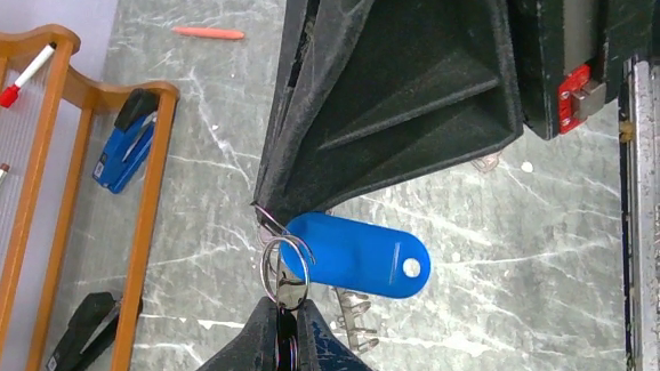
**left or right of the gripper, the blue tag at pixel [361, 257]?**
right

